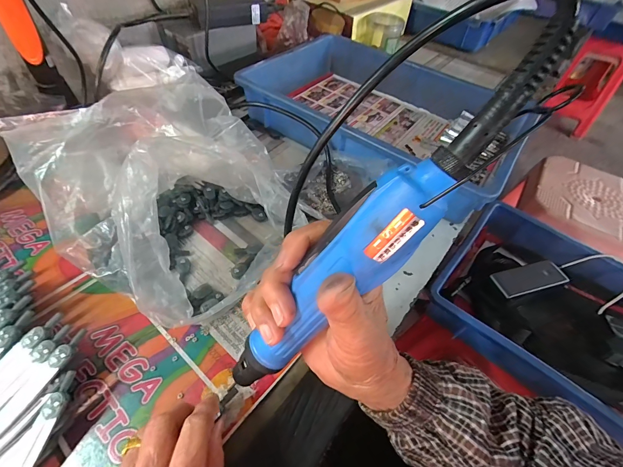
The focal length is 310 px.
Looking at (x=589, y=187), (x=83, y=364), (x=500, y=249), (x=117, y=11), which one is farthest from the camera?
(x=589, y=187)

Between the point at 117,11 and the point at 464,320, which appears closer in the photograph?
the point at 464,320

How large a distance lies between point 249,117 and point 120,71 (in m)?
0.21

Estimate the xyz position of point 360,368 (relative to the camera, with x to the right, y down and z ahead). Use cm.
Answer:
(2.8, 7.8, 17.8)

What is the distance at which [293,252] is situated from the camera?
6.90 inches

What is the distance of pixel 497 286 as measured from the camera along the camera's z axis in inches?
20.26

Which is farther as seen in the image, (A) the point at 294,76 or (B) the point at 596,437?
(A) the point at 294,76

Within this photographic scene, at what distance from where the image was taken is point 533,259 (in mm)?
602

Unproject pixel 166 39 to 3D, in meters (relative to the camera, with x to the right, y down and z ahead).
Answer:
(-0.273, -0.367, 0.584)

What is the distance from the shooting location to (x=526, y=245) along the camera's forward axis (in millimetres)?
603

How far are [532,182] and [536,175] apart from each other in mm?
22

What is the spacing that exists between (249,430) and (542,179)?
3.086 feet

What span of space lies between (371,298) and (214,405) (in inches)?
5.78

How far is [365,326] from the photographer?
0.17 meters

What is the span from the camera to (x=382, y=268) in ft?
0.52

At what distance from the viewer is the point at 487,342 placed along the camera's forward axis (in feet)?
1.45

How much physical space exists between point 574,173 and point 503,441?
924 millimetres

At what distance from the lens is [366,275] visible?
0.16 m

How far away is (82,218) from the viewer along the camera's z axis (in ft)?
1.23

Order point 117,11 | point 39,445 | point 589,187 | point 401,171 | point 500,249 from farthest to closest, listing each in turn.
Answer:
point 589,187, point 500,249, point 117,11, point 39,445, point 401,171

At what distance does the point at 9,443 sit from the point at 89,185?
267 mm

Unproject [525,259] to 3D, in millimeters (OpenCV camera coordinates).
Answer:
(423, 52, 612)

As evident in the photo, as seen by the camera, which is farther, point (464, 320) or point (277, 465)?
point (464, 320)
